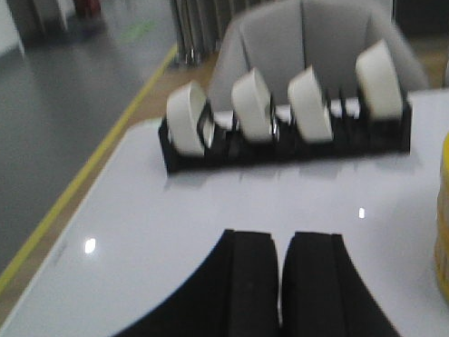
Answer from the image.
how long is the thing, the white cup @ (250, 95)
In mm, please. 114 millimetres
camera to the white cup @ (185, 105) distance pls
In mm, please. 699 millimetres
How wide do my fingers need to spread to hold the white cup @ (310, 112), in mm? 50 millimetres
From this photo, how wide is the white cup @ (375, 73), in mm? 55 millimetres
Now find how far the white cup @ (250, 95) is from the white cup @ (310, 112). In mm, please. 98 millimetres
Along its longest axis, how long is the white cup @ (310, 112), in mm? 114 millimetres
